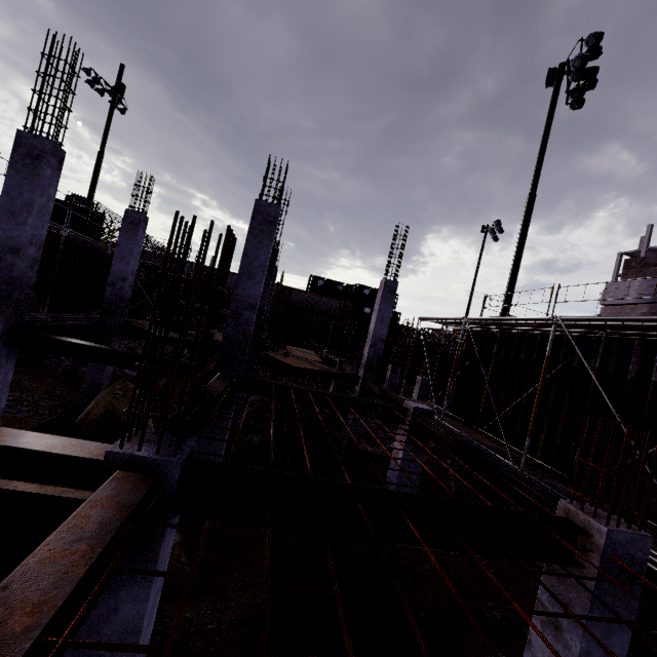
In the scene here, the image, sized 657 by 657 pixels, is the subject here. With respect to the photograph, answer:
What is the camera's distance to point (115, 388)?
9.16 metres

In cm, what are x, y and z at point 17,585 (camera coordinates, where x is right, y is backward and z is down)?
(-148, -157, 123)

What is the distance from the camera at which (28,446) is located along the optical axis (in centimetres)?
277

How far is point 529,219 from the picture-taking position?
45.1ft

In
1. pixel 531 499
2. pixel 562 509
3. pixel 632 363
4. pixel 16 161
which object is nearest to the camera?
pixel 562 509

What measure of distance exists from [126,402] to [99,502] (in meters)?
7.74

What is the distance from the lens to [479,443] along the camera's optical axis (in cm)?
984

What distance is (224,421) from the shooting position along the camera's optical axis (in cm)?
770

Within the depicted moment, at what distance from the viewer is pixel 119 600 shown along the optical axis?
2.75m

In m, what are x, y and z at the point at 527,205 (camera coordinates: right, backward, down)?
(8.37, -13.84, -5.17)

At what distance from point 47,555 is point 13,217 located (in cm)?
807

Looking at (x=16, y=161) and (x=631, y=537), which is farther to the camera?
(x=16, y=161)

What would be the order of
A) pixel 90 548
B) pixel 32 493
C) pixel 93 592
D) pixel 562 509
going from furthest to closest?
pixel 562 509
pixel 32 493
pixel 90 548
pixel 93 592

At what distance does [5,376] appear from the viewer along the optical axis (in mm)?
7328

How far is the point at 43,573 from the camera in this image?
5.46ft

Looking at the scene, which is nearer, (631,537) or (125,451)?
(125,451)

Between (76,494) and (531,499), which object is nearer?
(76,494)

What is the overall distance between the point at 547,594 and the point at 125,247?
14.1 m

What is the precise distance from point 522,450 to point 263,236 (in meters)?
10.2

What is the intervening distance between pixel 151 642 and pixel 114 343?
9.55 meters

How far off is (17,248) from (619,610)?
1131cm

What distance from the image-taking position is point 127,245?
11.9 m

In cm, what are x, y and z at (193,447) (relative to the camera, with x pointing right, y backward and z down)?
(-133, -324, 117)
